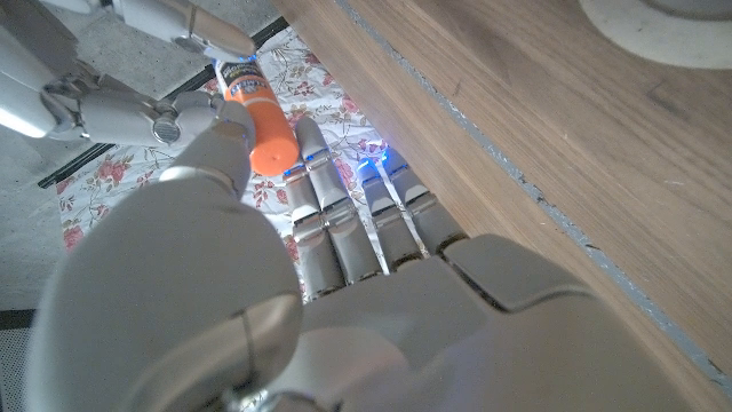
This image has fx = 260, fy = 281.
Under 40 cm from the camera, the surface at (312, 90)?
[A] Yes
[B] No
B
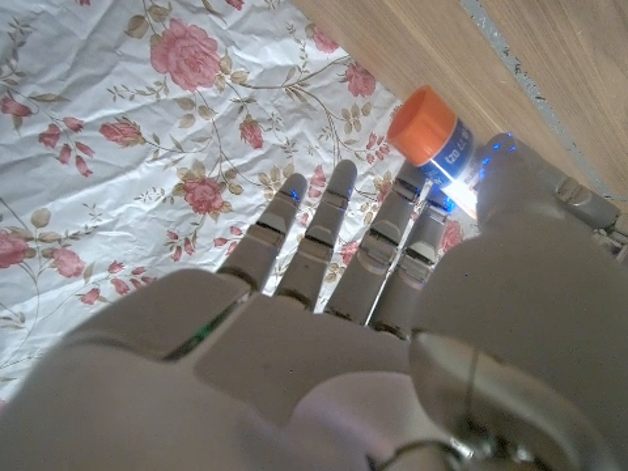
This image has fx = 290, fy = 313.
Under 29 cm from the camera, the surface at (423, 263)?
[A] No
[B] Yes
B
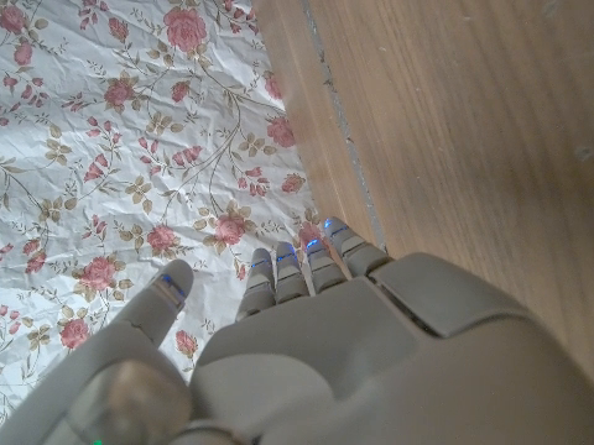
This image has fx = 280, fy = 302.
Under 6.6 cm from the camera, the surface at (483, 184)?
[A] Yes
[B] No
B
